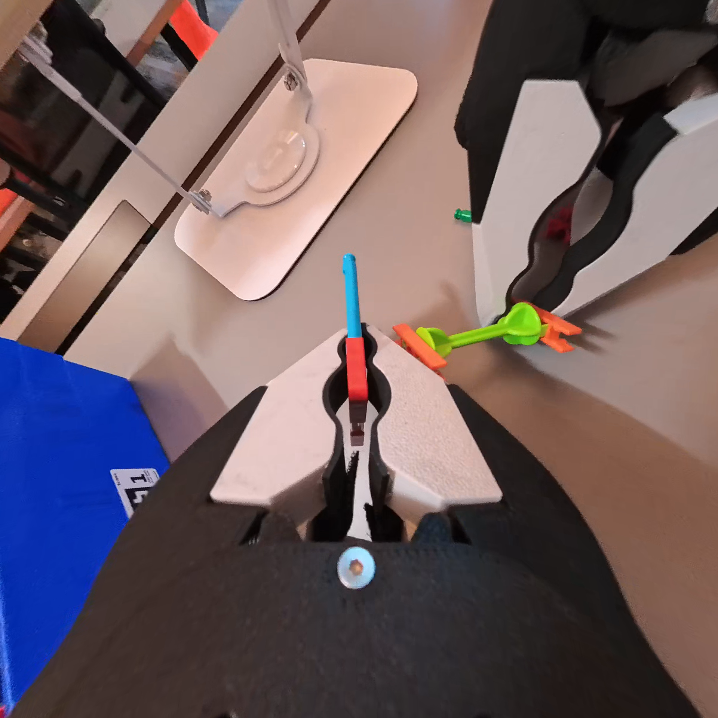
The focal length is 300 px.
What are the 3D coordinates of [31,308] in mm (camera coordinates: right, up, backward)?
(-426, 66, -393)

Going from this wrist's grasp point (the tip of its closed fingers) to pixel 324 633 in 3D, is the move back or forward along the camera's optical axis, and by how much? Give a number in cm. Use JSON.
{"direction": "back", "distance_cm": 10.9}

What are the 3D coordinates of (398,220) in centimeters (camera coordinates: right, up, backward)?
(2.7, 9.7, -21.0)

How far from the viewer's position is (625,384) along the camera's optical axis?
0.138m

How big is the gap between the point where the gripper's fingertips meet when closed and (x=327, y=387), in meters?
0.063

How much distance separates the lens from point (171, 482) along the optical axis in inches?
2.62

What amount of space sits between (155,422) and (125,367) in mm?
76

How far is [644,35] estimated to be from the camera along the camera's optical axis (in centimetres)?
6.9

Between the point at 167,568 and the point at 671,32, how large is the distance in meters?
0.160

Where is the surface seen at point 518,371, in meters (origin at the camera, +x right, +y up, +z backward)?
(0.082, -0.007, -0.156)

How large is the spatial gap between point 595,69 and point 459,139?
4.4cm

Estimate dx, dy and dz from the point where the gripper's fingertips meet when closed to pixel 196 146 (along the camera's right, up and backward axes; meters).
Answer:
(-0.186, 0.228, -0.193)

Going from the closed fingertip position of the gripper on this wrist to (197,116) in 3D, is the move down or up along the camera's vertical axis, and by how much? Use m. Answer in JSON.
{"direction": "up", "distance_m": 0.277}

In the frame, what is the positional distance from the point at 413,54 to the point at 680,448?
32.6cm

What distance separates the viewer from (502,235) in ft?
0.364

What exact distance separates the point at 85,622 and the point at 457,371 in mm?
159

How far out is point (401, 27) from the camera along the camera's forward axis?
263mm

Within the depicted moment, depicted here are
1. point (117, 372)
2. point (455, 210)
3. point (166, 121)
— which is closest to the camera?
point (455, 210)

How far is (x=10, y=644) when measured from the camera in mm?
98

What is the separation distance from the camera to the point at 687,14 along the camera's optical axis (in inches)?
2.50

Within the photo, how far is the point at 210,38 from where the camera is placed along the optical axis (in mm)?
2253

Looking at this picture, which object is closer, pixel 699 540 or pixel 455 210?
pixel 699 540

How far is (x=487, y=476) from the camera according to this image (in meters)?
0.068

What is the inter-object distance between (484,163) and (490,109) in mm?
14

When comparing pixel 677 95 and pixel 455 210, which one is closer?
pixel 677 95

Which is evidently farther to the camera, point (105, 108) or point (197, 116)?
point (105, 108)

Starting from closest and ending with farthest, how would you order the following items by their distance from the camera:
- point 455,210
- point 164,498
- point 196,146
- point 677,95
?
point 164,498 → point 677,95 → point 455,210 → point 196,146
